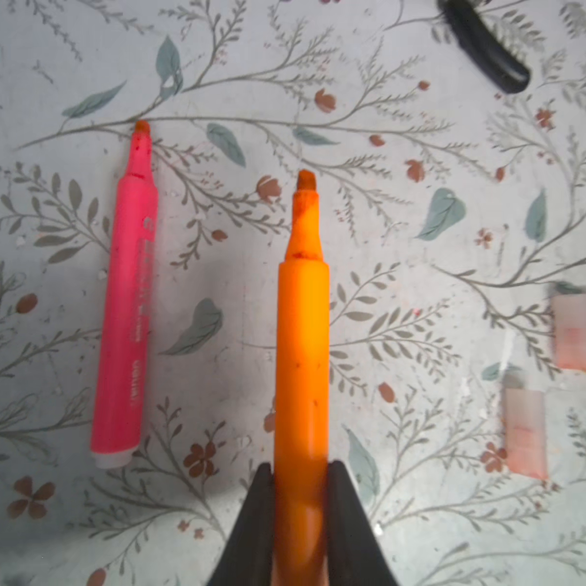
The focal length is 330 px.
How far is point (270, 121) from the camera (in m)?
0.155
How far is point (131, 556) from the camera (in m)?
0.120
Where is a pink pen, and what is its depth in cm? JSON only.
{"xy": [124, 345], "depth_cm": 11.7}
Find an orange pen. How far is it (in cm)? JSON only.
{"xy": [300, 477], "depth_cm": 8.2}
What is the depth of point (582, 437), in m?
0.171
